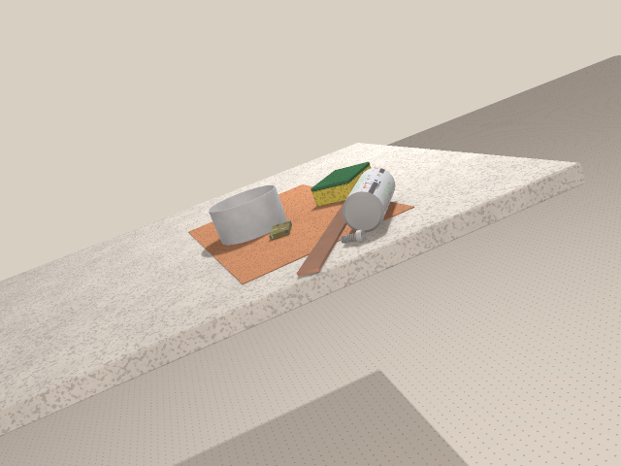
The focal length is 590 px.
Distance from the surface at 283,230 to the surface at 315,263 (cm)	18.8
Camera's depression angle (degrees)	15
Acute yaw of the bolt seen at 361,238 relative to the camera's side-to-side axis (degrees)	25
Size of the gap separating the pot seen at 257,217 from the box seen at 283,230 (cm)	0.5
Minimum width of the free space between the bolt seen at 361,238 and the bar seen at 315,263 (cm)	1.2
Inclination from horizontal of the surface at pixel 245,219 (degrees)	89
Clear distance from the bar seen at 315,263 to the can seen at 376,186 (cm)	2.0
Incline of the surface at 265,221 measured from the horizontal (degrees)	89
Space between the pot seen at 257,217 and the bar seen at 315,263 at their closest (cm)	10.0
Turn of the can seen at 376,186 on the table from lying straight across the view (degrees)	76
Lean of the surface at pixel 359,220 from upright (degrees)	0
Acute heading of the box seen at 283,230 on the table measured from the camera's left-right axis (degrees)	87
